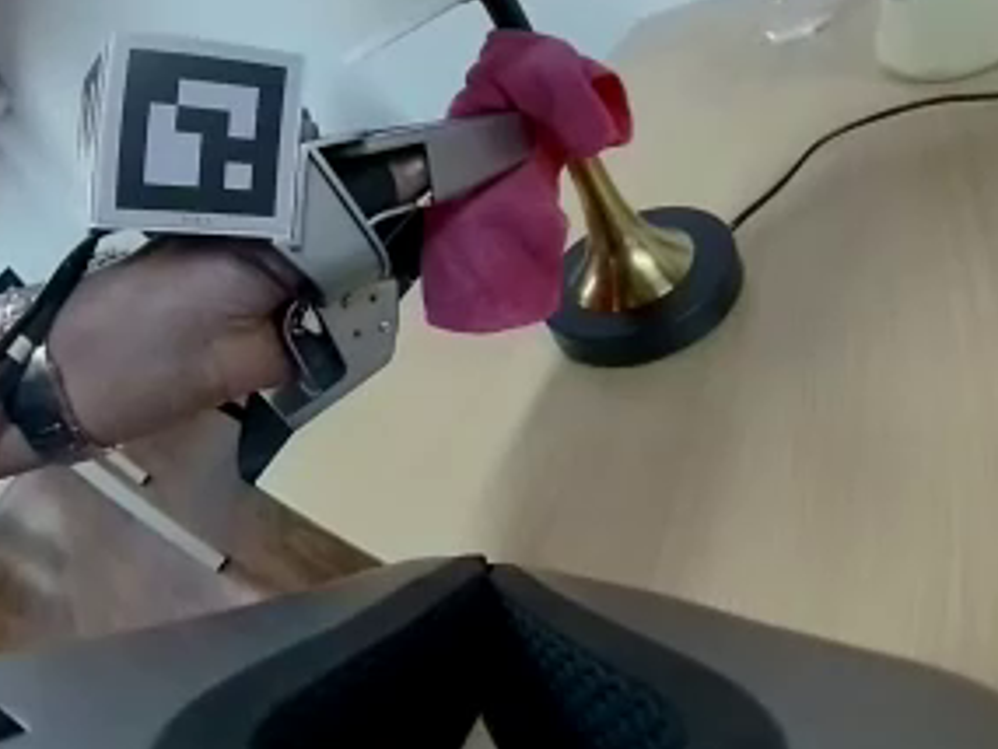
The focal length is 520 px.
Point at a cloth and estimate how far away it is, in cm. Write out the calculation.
Location: (495, 246)
Endpoints: (449, 329), (572, 46)
Size in the image = sqrt((572 - 449)^2 + (329 - 46)^2) = 309 px
Physical size: about 15.4 cm
Depth = focal length * physical size / size in the image = 520 * 15.4 / 309 = 25.9 cm
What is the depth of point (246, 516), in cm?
160.6
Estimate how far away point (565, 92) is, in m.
0.243
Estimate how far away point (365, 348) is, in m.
0.217
